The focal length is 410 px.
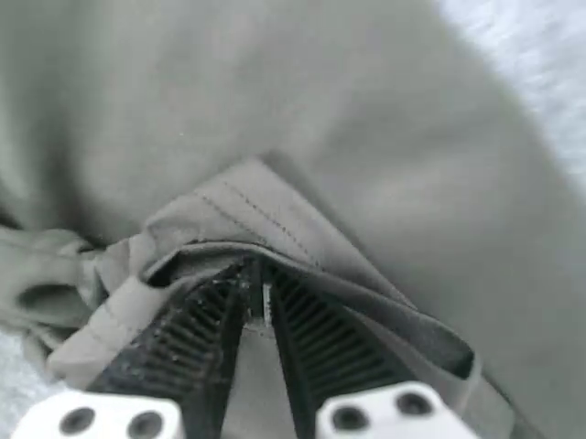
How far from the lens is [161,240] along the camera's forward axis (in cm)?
12.8

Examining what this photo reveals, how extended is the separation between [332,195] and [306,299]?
33 mm

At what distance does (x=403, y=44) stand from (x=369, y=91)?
14mm

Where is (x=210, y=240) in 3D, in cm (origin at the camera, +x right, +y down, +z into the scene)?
(-2.4, 0.8, 12.7)

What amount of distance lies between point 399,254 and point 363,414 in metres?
0.06

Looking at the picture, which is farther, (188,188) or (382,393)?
(188,188)

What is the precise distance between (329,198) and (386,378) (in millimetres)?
55

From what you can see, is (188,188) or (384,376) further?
(188,188)

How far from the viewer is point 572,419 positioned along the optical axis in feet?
0.48

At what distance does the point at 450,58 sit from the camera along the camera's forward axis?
106mm

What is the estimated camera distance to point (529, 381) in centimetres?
14.1

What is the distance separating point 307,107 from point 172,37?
4.1 cm

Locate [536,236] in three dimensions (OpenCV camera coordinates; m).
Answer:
(0.073, 0.007, 0.122)

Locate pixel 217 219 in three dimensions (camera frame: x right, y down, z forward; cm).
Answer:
(-2.1, 0.2, 12.5)

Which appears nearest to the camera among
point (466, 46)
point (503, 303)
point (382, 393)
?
point (382, 393)

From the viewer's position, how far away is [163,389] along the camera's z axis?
83 millimetres

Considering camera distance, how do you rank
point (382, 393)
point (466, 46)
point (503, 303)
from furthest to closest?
1. point (503, 303)
2. point (466, 46)
3. point (382, 393)

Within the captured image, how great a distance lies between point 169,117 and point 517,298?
12.0 cm

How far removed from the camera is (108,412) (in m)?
0.07

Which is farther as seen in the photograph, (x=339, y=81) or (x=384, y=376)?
(x=339, y=81)

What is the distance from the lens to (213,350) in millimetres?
94

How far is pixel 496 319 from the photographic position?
133 millimetres

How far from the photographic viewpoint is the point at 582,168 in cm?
11.5
